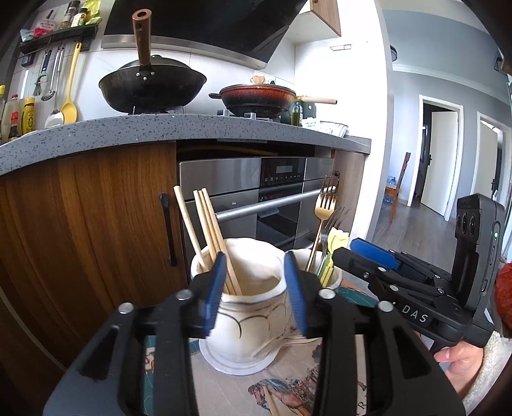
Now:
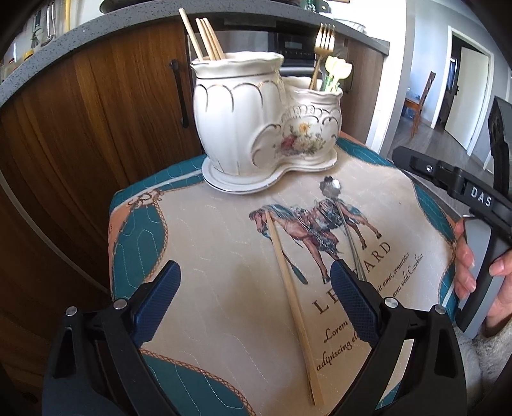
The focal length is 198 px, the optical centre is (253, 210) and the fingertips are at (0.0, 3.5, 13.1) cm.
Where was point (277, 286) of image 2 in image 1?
out of view
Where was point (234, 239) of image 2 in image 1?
[236, 411]
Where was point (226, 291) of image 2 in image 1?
out of view
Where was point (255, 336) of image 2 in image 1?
out of view
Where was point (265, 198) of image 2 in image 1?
[262, 372]
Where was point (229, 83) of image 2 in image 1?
[239, 315]
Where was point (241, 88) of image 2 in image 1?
[250, 320]
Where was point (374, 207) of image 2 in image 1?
[361, 362]
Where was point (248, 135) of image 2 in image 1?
[253, 349]
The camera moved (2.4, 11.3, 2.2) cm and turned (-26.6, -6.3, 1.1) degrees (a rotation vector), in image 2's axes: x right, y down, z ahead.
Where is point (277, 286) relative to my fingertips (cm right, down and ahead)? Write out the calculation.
In image 1: out of view, so can't triangulate
Estimated depth ≈ 15.9 cm
Right of the camera ≈ 2.0 cm
Down from the camera ≈ 6.5 cm
From the fingertips = (right, down, depth) - fingertips = (2.0, 6.5, 15.9) - (0.0, 3.5, 13.1) = (2.0, 3.0, 2.8) cm
Would closing now pinch that exact spot? no
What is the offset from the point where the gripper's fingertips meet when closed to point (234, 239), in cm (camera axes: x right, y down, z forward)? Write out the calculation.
In image 1: (236, 411)
Lens distortion: too large to triangulate
Estimated depth ≈ 19.3 cm
Right of the camera = (x - centre x) · depth / focal length = (234 - 253) · 19.3 / 198 = -1.9 cm
Down from the camera = (y - centre y) · depth / focal length = (239 - 210) · 19.3 / 198 = 2.8 cm
From the fingertips = (right, down, depth) - fingertips = (-1.9, 2.8, 19.3) - (0.0, 3.5, 13.1) = (-1.9, -0.7, 6.2) cm
Would closing now pinch that exact spot? no
